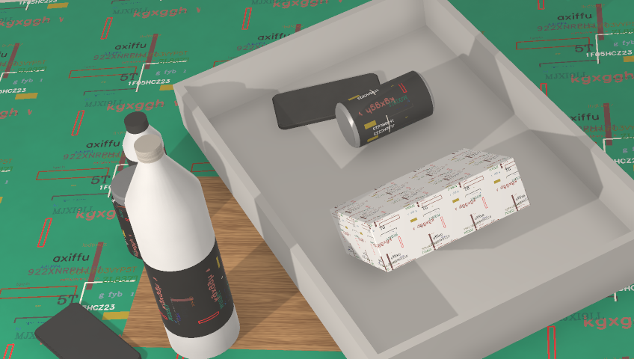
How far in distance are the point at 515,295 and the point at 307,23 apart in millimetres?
710

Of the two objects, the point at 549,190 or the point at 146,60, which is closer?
the point at 549,190

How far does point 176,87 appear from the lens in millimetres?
2100

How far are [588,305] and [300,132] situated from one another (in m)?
0.51

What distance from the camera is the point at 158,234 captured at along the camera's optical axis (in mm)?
1686

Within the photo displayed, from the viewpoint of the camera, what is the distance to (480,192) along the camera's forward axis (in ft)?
5.90

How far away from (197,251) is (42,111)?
603 mm

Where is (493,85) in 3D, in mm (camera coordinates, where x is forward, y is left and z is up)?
(2094, -242, 129)

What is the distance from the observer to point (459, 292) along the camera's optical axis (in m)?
1.84

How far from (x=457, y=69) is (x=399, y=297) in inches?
17.05

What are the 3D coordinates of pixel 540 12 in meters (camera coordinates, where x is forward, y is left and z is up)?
(2.223, -0.327, 0.244)

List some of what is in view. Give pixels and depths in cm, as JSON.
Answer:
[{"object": "can", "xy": [385, 108], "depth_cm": 202.7}, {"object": "bottle", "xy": [180, 253], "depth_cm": 170.9}]

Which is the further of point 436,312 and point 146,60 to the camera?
point 146,60

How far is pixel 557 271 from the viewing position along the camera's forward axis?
174.7 centimetres

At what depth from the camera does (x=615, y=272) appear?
1.79 meters

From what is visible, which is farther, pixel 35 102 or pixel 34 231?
pixel 35 102

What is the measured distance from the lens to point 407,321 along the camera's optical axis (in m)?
1.82

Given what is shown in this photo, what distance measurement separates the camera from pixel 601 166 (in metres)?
1.88
